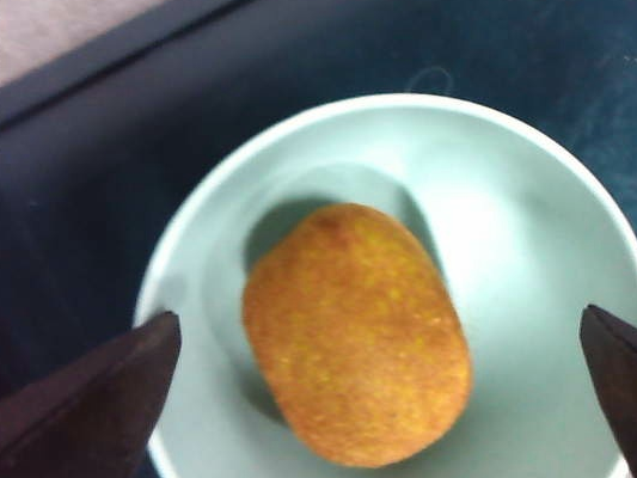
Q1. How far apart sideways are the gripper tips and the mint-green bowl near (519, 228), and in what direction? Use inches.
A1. Right by 1.7 in.

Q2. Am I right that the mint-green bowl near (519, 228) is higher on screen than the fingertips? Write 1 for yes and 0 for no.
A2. 1.

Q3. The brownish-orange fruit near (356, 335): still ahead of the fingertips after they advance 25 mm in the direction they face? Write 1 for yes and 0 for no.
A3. 0

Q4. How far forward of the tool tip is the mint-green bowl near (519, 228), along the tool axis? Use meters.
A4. 0.057 m.

